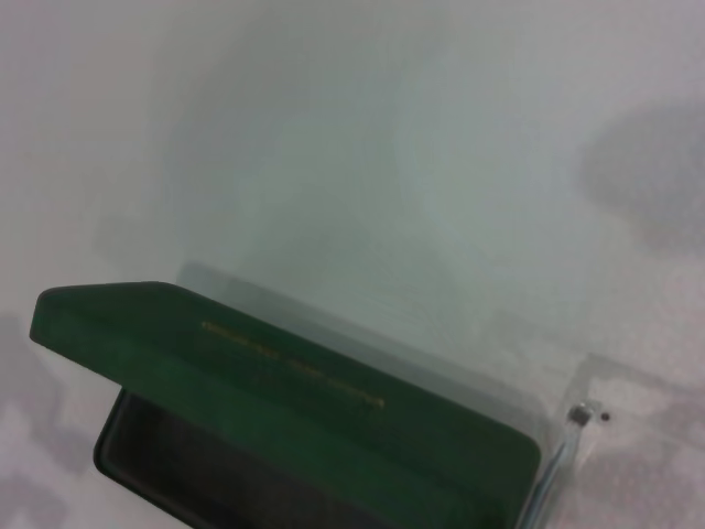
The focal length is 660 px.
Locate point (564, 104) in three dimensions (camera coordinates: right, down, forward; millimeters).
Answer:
(81, -64, 265)

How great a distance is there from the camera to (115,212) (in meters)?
0.321

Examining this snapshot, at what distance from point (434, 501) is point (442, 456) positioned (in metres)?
0.019

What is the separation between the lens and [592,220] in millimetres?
251

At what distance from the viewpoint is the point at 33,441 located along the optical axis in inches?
12.00

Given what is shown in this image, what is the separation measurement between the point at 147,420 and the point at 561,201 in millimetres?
183

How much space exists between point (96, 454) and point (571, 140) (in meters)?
0.220

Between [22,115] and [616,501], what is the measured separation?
33.7cm

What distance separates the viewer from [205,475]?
0.256m

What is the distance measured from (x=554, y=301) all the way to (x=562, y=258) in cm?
1.7

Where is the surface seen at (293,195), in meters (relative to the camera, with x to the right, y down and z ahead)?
(-0.029, -0.031, 0.291)

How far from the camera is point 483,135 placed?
271 millimetres

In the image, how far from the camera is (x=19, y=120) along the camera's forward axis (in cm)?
35.8

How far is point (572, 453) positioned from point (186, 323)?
5.55 inches

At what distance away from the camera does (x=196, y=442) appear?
10.24 inches

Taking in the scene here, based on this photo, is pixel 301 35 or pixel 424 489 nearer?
pixel 424 489

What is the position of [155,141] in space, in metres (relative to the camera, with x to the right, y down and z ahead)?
(-0.098, -0.061, 0.323)

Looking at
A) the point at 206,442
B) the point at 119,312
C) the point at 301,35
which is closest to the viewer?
the point at 119,312

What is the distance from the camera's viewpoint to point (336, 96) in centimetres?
29.6

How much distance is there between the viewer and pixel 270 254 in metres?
0.288

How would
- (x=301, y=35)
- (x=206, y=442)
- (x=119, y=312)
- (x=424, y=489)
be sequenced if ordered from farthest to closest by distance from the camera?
(x=301, y=35) → (x=206, y=442) → (x=119, y=312) → (x=424, y=489)

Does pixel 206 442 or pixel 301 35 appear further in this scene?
pixel 301 35

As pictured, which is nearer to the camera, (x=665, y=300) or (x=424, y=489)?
(x=424, y=489)
